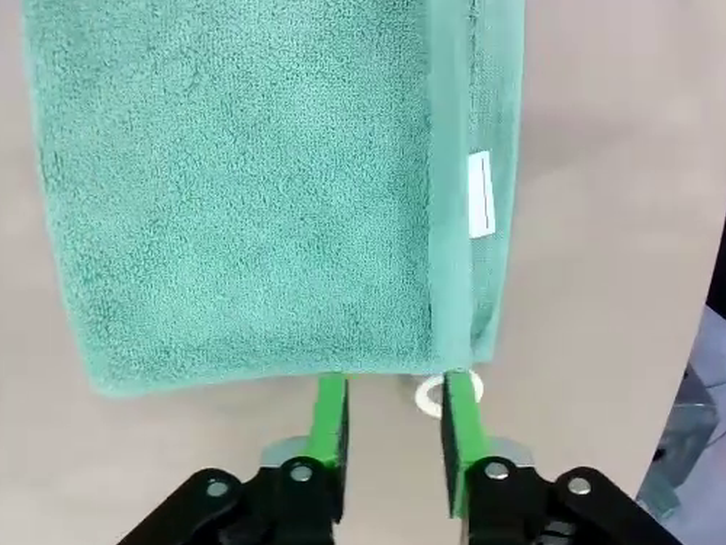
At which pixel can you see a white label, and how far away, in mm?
(481,195), 190 mm

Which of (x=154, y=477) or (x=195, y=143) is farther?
(x=154, y=477)

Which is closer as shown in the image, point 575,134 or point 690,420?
point 575,134

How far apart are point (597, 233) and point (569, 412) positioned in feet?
0.30

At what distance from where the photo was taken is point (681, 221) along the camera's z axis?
0.20m

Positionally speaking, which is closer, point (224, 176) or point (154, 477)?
point (224, 176)

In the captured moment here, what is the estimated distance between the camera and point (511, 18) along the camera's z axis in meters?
0.17

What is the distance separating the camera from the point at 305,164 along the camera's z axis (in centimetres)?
18.1

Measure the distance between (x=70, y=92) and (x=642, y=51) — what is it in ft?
0.71

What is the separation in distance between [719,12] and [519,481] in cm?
20.4

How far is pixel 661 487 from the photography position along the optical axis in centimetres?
82.5

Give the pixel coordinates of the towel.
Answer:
(247, 162)

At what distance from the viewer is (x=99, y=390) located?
21.2cm

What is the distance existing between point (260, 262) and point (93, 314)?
0.08 m

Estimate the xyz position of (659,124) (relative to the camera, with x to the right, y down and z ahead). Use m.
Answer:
(0.120, -0.060, 0.184)

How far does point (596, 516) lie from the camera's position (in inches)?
3.37

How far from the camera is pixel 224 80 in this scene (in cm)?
16.7

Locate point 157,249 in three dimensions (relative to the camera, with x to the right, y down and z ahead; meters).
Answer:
(-0.078, -0.009, 0.189)

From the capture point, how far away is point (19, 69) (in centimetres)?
15.7
